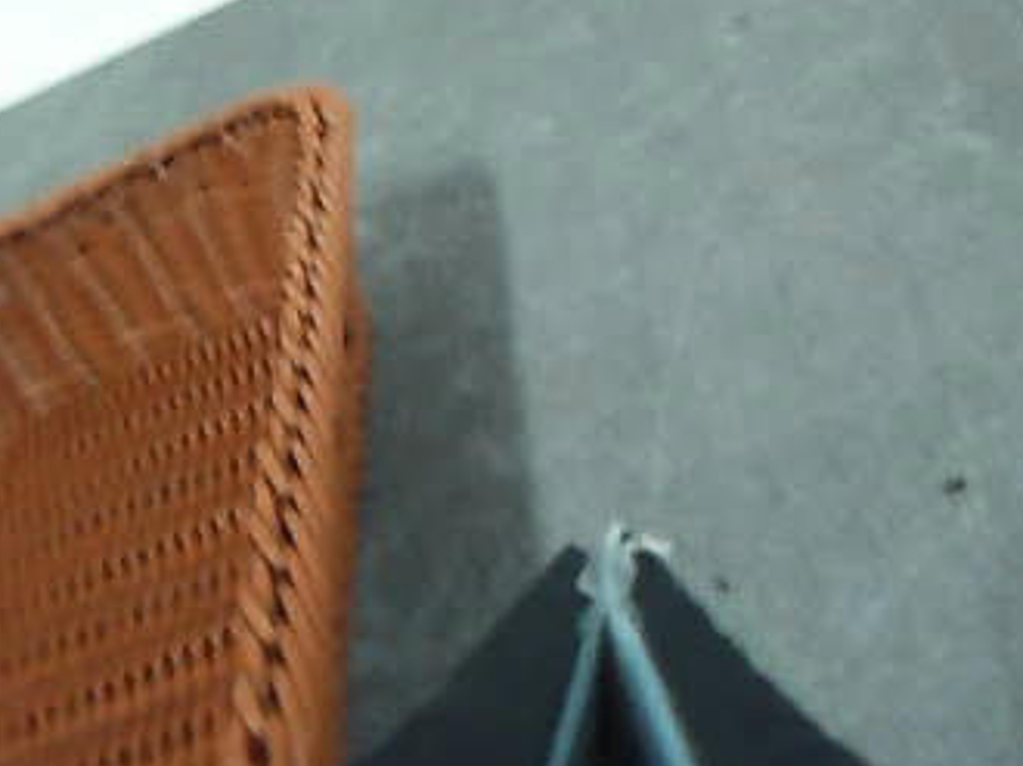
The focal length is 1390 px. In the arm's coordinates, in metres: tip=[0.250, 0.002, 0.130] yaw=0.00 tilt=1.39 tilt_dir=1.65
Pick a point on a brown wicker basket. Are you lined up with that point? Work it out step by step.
Brown wicker basket: at (38, 528)
Spot straight below the gripper: below the image
Gap right in the image ≈ -0.215 m
Gap up in the image ≈ 0.200 m
Image right, in the arm's axes = (cos(yaw), sin(yaw)) = (cos(0.00), sin(0.00)) = (1.000, 0.000)
Image up, in the arm's axes = (-sin(yaw), cos(yaw)) = (0.000, 1.000)
Move = gap right × image right + gap up × image up = -0.215 × (1.000, 0.000) + 0.200 × (0.000, 1.000) = (-0.215, 0.200) m
Goal = tip + move = (0.250, 0.002) + (-0.215, 0.200) = (0.035, 0.202) m
Length of the move = √((-0.215)² + 0.200²) = 0.294 m
Lined up (within 0.02 m)? 0.294 ≥ 0.02, so no
